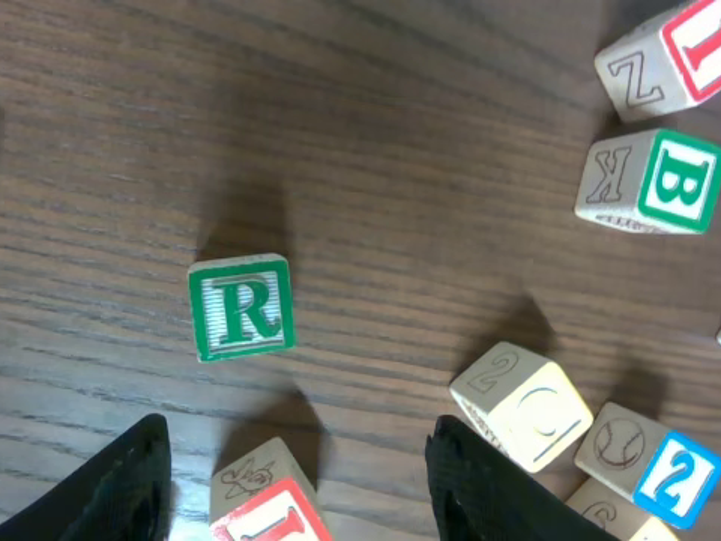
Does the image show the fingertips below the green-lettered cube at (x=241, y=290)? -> Yes.
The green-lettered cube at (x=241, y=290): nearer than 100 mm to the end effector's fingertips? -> Yes.
